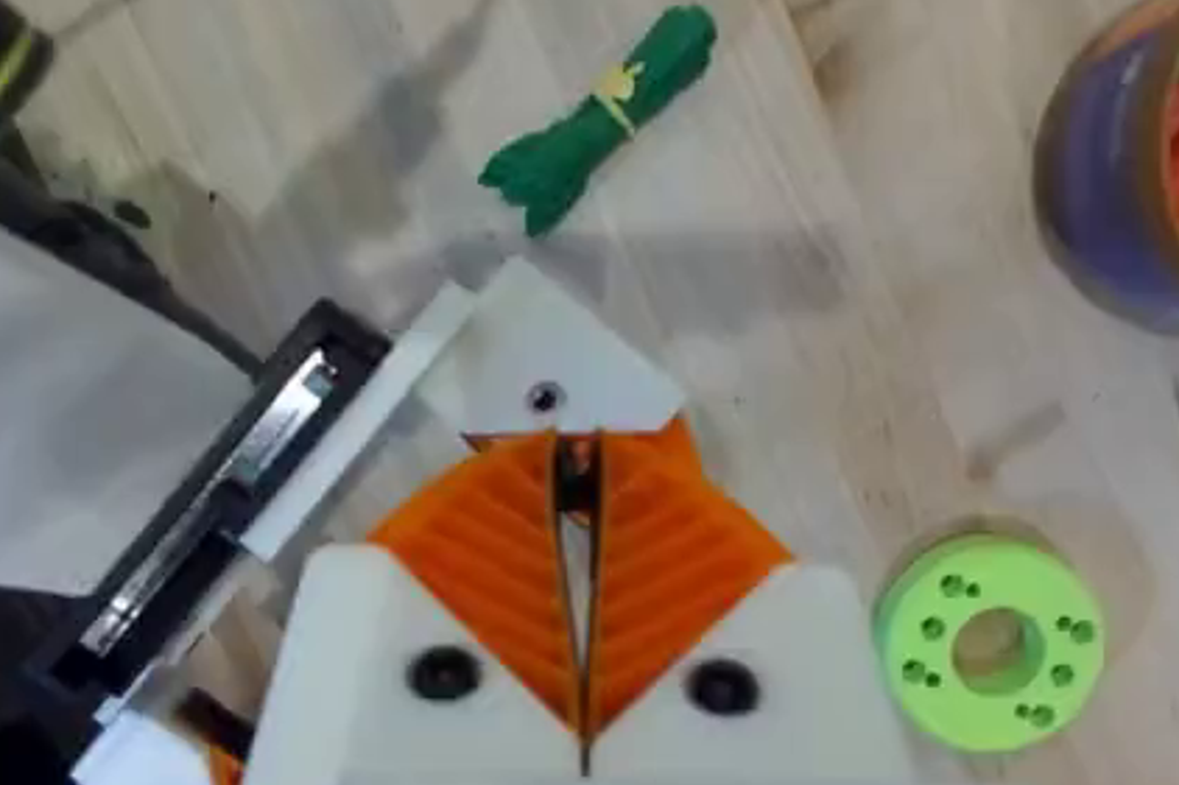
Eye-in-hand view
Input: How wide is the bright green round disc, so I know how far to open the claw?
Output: 92 mm
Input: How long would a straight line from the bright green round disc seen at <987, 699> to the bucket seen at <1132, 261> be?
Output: 182 mm
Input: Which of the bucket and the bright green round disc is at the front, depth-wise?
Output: The bucket
